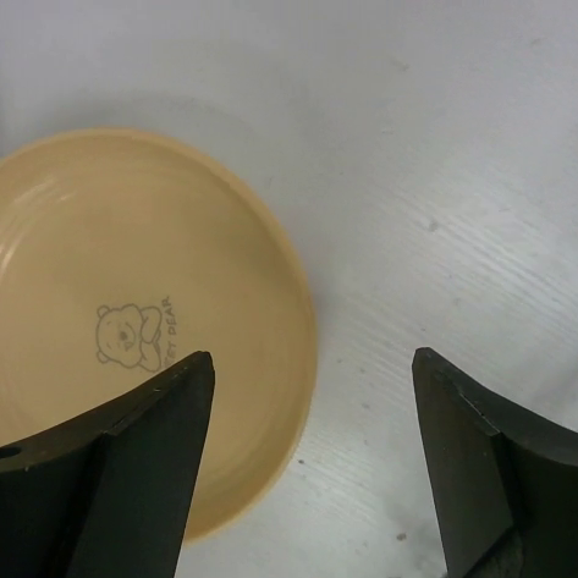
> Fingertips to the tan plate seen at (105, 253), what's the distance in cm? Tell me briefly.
Approximately 15.4 centimetres.
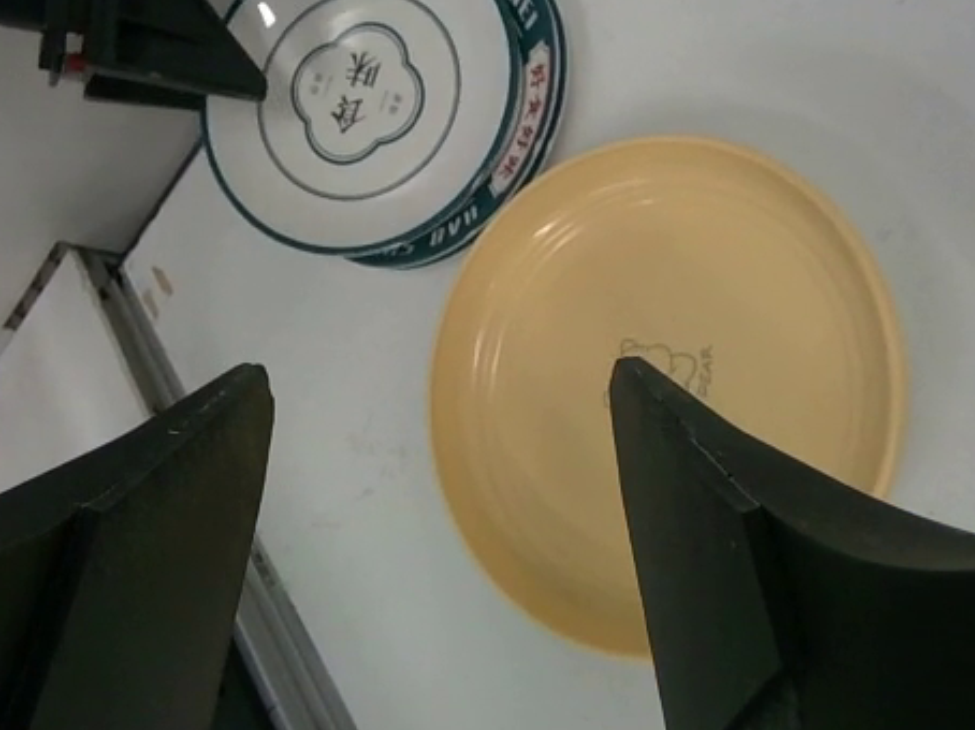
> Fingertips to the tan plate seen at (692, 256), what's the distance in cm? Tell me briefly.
Approximately 23.0 centimetres.
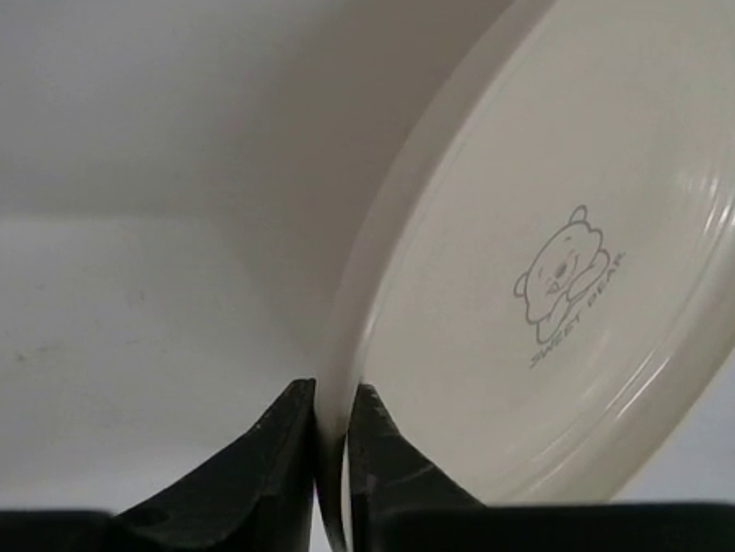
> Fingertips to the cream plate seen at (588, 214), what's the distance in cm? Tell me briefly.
Approximately 9.1 centimetres.
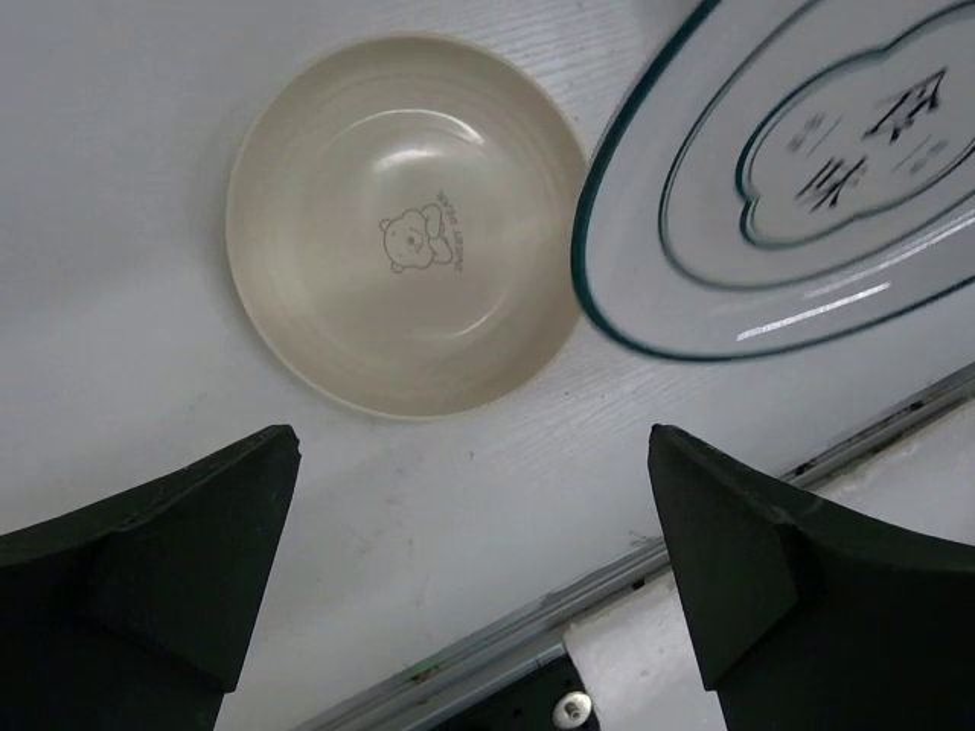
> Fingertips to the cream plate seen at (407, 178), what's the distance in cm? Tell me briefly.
Approximately 21.6 centimetres.
